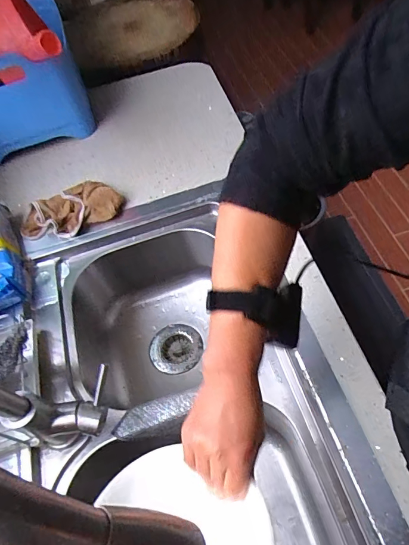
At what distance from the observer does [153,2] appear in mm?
1129

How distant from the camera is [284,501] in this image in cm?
61.0

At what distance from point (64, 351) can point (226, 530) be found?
435mm

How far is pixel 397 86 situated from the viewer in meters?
0.247

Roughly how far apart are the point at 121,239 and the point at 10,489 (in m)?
0.593

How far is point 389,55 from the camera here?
9.69 inches

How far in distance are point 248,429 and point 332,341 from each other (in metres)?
0.253

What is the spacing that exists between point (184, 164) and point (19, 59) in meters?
0.337

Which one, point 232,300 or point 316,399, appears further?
point 316,399

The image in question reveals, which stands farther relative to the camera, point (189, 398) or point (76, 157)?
point (76, 157)

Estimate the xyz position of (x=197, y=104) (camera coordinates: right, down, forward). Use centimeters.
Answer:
(-1.0, -37.4, 90.9)

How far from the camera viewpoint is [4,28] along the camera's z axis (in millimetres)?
750

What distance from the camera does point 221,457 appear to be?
327 millimetres

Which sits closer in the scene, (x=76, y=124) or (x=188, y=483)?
(x=188, y=483)

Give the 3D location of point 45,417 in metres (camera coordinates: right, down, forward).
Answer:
(-0.192, 0.180, 0.478)

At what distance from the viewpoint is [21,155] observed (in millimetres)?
879

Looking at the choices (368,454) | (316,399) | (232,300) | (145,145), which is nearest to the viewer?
(232,300)

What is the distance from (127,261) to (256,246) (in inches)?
17.90

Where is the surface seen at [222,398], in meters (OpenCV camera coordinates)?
(0.017, 0.117, 0.346)

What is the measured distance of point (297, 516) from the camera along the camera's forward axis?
59.8 centimetres

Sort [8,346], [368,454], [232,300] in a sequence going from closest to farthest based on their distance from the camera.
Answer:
[232,300] → [368,454] → [8,346]

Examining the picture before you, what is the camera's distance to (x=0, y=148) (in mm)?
854

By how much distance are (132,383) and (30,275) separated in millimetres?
273
